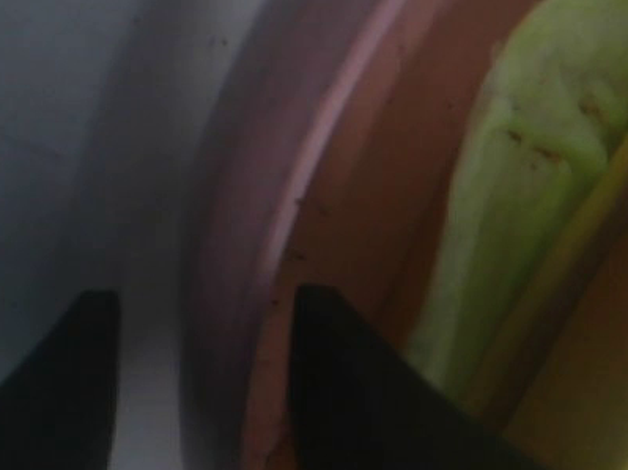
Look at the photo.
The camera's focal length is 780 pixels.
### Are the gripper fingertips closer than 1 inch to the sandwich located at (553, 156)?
no

